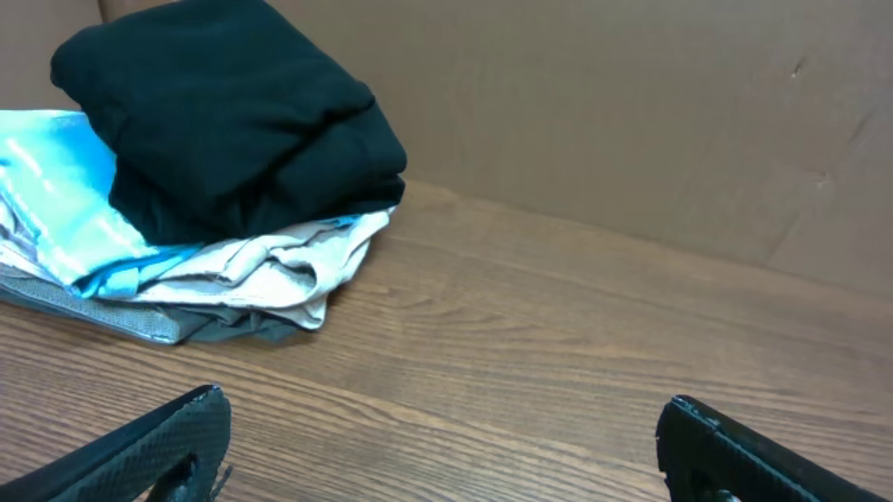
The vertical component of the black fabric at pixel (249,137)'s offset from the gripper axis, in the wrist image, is 1.0 cm up.
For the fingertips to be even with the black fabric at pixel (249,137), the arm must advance 22.6 cm.
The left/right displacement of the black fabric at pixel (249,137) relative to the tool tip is 13.0 cm to the left.
